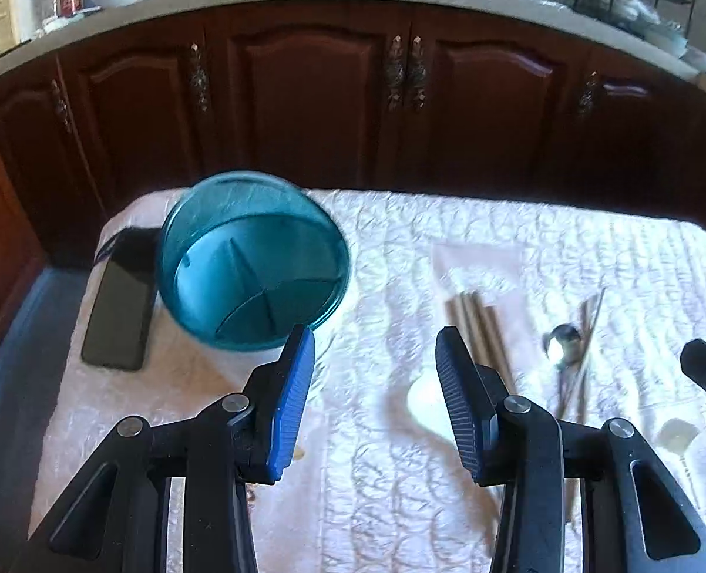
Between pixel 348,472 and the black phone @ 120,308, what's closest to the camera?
pixel 348,472
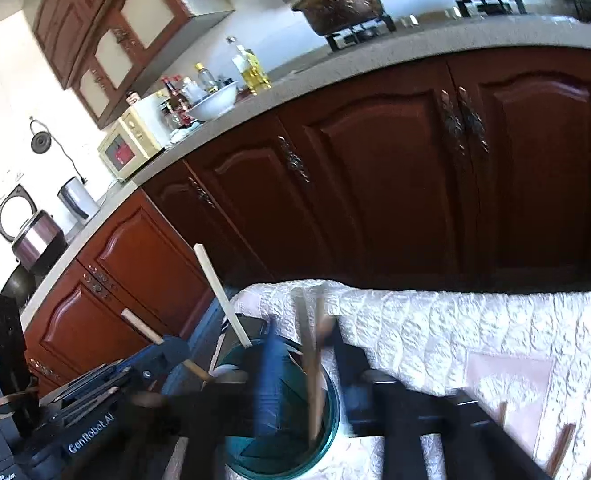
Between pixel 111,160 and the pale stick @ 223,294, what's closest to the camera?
pale stick @ 223,294
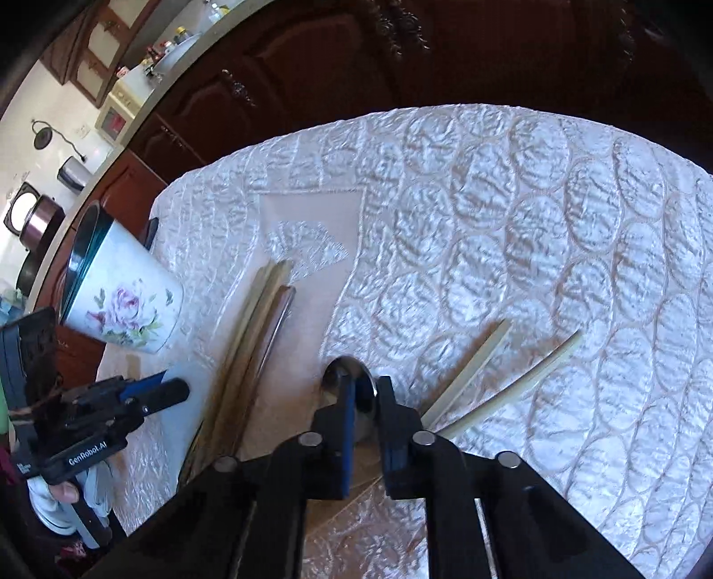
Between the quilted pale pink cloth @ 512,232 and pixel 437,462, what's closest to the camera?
pixel 437,462
